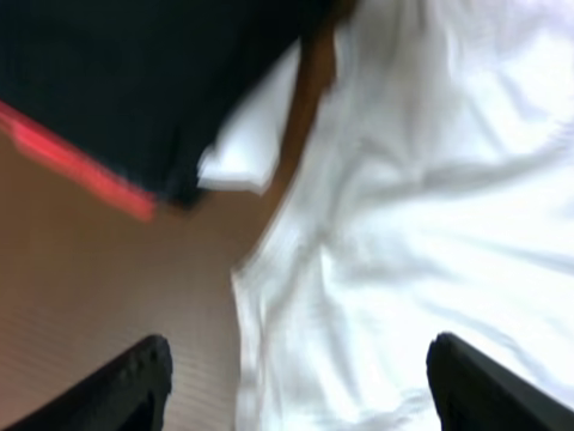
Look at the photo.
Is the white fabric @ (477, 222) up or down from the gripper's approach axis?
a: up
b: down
b
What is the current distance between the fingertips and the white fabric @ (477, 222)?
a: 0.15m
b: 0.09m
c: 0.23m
c
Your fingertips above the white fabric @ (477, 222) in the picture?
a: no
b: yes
a
